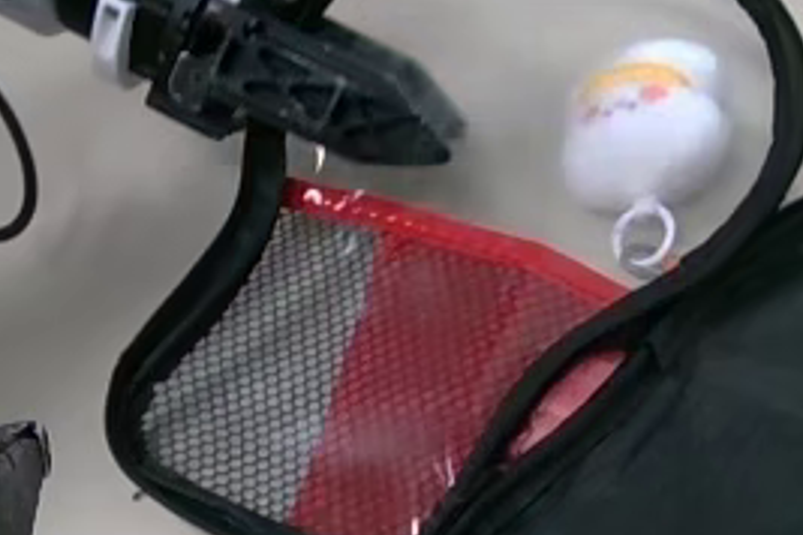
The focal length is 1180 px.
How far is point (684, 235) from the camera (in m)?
0.387
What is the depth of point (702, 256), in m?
0.357
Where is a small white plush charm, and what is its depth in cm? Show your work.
Location: (648, 133)
Opposite edges: (602, 210), (697, 46)
Span in the image = sqrt((697 - 602)^2 + (210 - 46)^2) = 190 px
Actual span: about 6.6 cm
Depth = focal length * actual span / span in the image = 1180 * 6.6 / 190 = 41.0 cm
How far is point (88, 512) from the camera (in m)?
0.345
